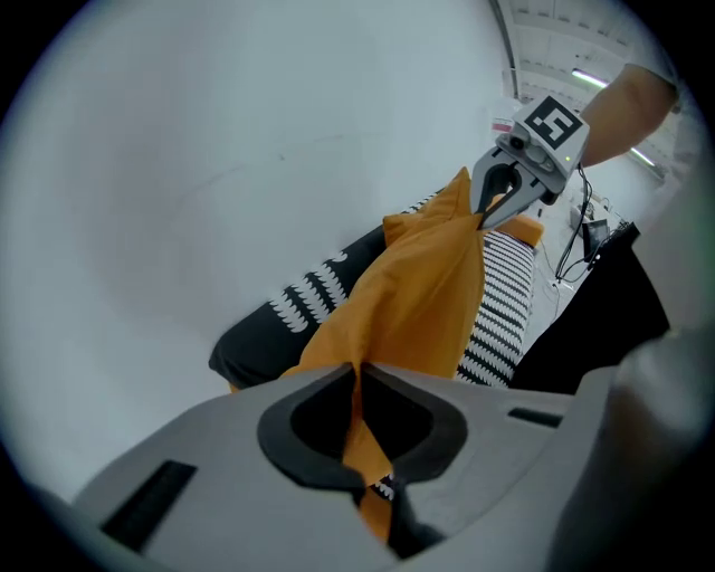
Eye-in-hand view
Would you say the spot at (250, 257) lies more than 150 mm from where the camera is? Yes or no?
yes
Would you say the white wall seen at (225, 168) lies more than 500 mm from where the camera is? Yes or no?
no
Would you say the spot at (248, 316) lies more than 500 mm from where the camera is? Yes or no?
no
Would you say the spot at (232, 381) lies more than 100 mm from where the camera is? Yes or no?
yes
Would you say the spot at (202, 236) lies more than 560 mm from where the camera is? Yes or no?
no
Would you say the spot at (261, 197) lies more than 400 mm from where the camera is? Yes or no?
no
